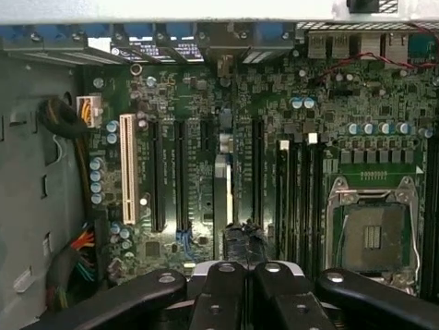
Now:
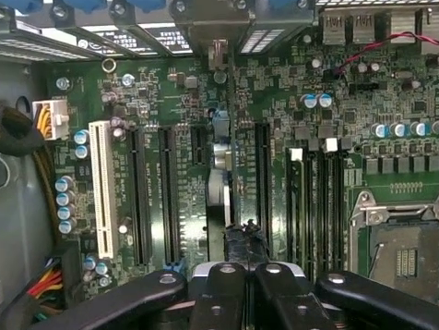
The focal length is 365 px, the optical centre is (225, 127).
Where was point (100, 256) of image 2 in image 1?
[125, 222]
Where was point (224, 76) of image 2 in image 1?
[229, 81]
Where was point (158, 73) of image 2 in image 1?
[175, 77]
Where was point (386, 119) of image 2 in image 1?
[359, 119]
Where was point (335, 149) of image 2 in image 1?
[315, 142]
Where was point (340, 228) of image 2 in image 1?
[319, 207]
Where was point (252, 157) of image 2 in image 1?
[249, 147]
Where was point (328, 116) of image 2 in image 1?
[311, 115]
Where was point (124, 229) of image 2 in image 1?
[144, 202]
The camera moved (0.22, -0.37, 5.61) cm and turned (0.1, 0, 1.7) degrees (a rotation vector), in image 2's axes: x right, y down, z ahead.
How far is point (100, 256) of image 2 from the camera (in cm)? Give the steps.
In image 1: (125, 222)
Lens distortion: small
Corrected for the turn = (125, 222) rotated by (-0.1, 0, -1.7) degrees = (128, 226)
Parallax in y = 226 - 256 = -30 px
Pixels from centre = 226 - 127 = 99 px
Depth = (focal length * move down - pixels from centre * move ahead) / parallax = (365 * (-0.37) - 99 * 5.61) / (-30) = (-135.05 - 555.39) / (-30) = -690.44 / (-30) = 23.0 cm
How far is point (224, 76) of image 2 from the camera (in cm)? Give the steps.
In image 1: (229, 81)
Lens distortion: small
Corrected for the turn = (229, 81) rotated by (-0.1, 0, -1.7) degrees = (228, 82)
Parallax in y = 82 - 76 = 6 px, too small to triangulate
Depth ~ 23.0 cm
